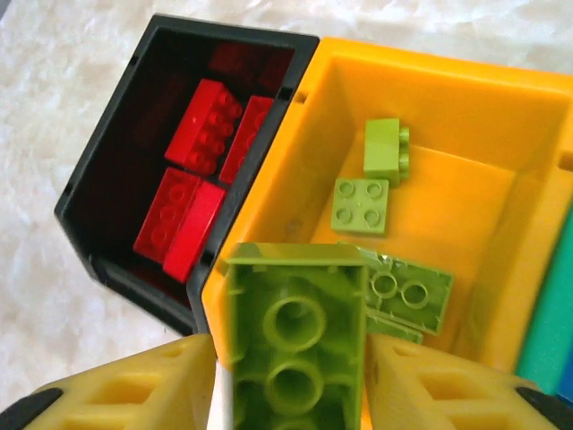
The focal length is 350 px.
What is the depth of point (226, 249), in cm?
16.3
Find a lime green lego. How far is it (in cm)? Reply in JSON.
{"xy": [295, 340], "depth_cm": 8.1}
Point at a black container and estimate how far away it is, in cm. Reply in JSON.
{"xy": [99, 178], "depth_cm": 22.0}
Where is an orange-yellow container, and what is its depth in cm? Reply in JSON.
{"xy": [421, 73], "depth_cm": 15.4}
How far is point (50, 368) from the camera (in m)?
0.284
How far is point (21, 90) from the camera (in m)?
0.393
